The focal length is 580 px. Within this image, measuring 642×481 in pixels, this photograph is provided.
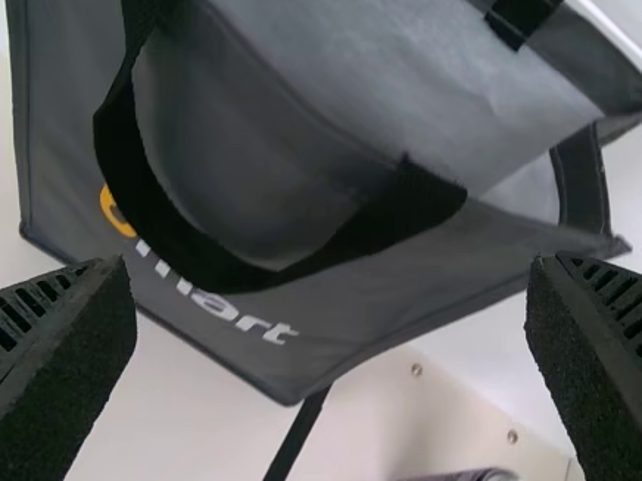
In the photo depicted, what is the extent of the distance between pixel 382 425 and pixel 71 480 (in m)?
0.282

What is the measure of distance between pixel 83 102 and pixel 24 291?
0.236 m

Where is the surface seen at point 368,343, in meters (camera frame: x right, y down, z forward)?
(0.031, 0.067, 0.374)

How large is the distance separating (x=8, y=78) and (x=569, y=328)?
0.617 meters

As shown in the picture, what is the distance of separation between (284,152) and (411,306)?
133 mm

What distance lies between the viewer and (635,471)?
68 millimetres

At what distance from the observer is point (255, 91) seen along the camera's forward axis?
0.209m

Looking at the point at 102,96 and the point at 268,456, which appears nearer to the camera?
the point at 102,96

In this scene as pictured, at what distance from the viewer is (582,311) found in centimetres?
9.1

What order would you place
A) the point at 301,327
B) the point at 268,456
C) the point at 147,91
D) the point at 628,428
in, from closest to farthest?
the point at 628,428, the point at 147,91, the point at 301,327, the point at 268,456

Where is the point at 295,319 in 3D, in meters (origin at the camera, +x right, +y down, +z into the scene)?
(-0.015, 0.048, 0.358)

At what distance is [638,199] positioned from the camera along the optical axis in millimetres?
371

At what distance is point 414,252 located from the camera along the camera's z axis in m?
0.262

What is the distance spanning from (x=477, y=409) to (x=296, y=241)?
1.505 feet

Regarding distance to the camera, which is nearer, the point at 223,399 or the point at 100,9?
the point at 100,9

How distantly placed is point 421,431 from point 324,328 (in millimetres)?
297

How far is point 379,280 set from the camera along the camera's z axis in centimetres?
29.6

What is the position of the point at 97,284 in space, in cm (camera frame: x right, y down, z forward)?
(-3.9, 0.8, 10.5)

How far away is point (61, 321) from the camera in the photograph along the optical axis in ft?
0.310

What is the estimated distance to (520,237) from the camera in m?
0.232

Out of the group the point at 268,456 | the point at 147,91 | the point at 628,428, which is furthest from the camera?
the point at 268,456

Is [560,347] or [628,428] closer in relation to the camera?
[628,428]

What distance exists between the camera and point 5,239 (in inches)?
20.42
